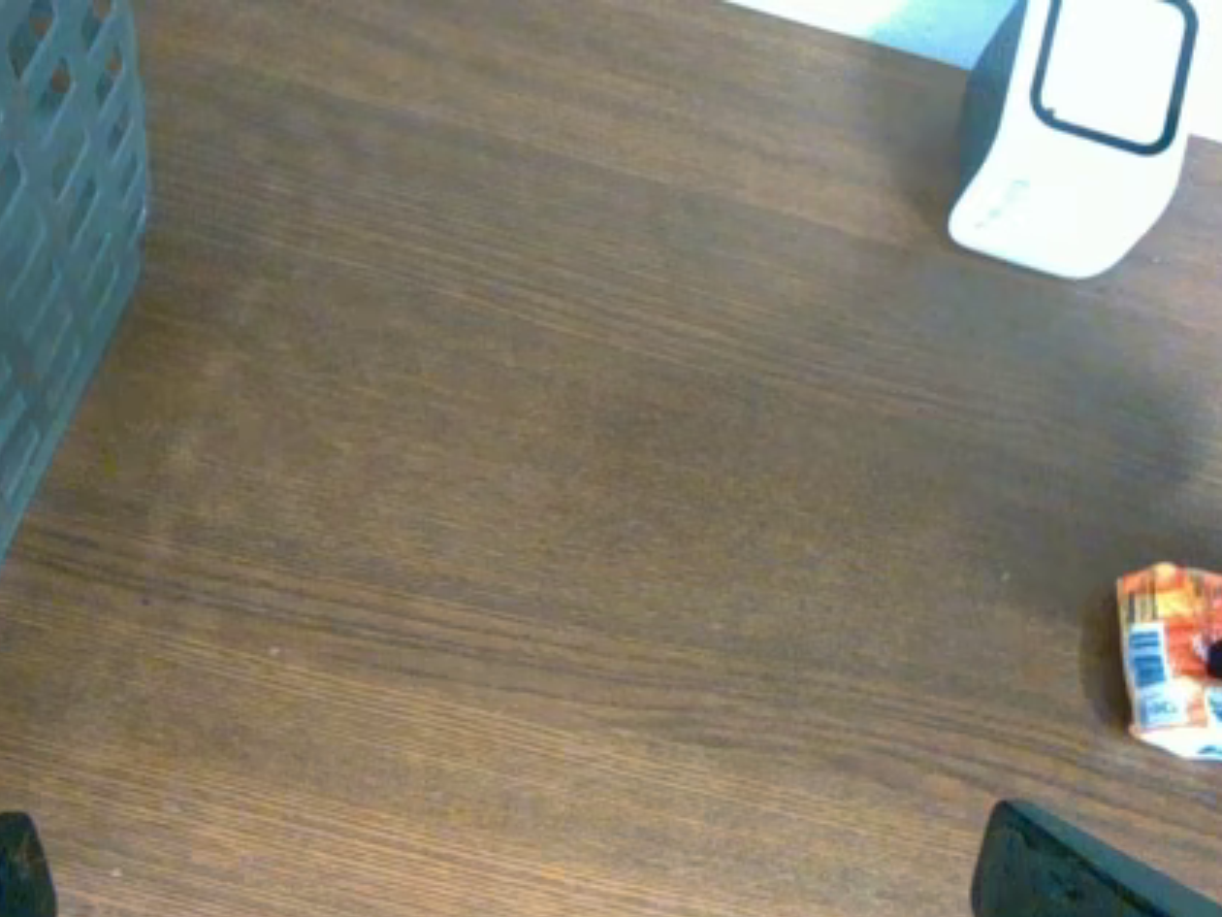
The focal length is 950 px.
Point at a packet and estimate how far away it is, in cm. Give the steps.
Pixel: (1205, 717)
Edge pixels: (1191, 569), (1210, 757)
Apparent size = √((1210 − 1191)² + (757 − 569)²) = 189 px
True size ≈ 7.7 cm
Distance from the camera = focal length × true size ÷ apparent size = 950 × 7.7 ÷ 189 = 38.7 cm
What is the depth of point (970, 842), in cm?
37.0
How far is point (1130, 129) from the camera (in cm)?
44.4
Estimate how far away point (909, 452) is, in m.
0.437
